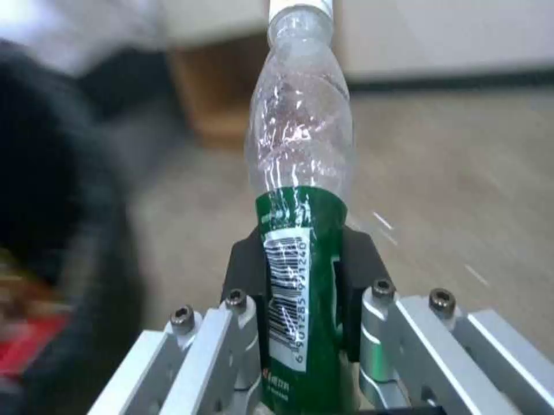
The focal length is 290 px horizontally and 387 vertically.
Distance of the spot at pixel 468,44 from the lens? 724 millimetres
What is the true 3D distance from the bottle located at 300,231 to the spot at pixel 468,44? 848 millimetres
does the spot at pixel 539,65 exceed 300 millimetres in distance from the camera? yes
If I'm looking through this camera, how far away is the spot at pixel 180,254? 655 millimetres
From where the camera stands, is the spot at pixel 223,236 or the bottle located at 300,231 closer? the bottle located at 300,231
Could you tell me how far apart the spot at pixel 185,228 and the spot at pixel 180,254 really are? 74 millimetres
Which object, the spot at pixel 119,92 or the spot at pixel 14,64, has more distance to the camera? the spot at pixel 119,92
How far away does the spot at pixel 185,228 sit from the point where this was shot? 717 millimetres
